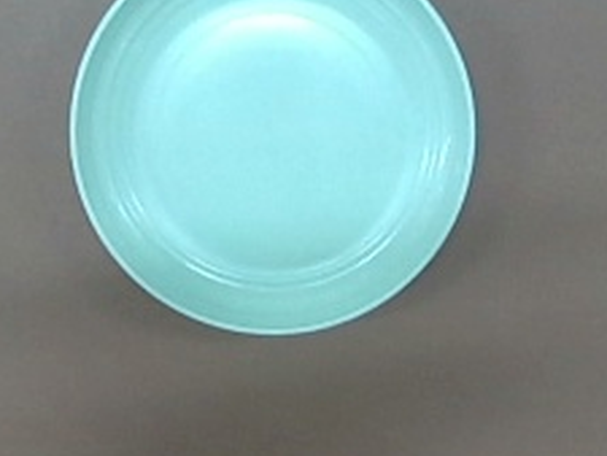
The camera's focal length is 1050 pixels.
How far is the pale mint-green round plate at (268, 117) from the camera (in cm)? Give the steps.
True span ≈ 19.5 cm
Opposite edges: (71, 132), (473, 132)
Span in pixels = 473 - 71 = 402 px
Distance from the camera = focal length · true span / span in pixels = 1050 · 19.5 / 402 = 50.9 cm
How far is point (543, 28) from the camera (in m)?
0.521
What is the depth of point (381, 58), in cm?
51.8
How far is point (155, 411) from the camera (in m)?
0.567
